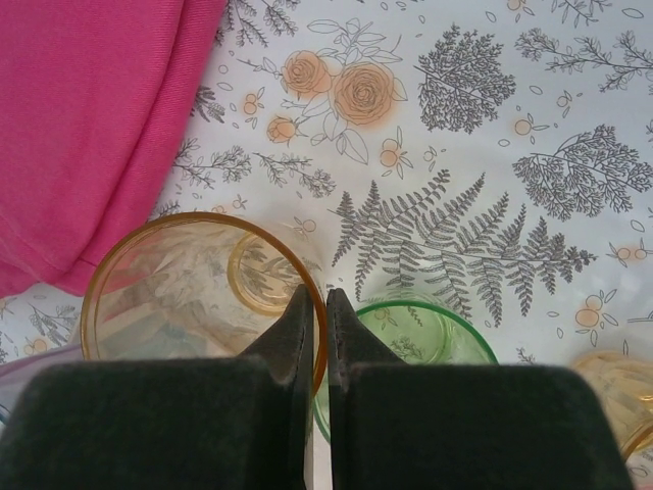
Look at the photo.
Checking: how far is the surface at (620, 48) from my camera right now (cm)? 22.7 cm
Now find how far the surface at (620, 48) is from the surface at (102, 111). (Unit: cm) 31.1 cm
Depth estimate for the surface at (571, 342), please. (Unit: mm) 244 mm
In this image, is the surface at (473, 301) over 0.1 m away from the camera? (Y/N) Y
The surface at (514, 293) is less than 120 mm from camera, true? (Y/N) N
